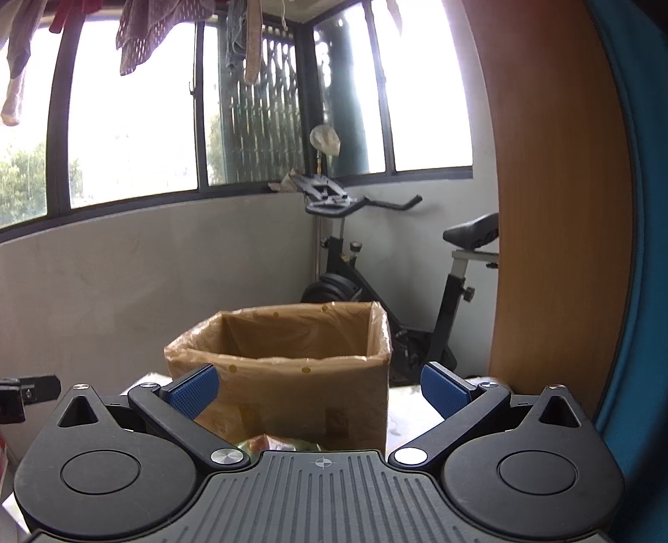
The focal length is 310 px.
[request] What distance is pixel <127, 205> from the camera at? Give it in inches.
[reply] Close to 41.9 in.
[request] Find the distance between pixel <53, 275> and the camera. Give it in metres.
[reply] Approximately 0.804 m.
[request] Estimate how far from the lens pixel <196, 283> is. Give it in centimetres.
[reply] About 124.5 cm from the camera.
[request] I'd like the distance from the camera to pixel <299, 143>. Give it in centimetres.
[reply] I'd estimate 167.6 cm.
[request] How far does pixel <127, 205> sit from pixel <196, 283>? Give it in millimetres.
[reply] It comes to 455 mm.
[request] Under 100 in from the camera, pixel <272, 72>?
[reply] Yes
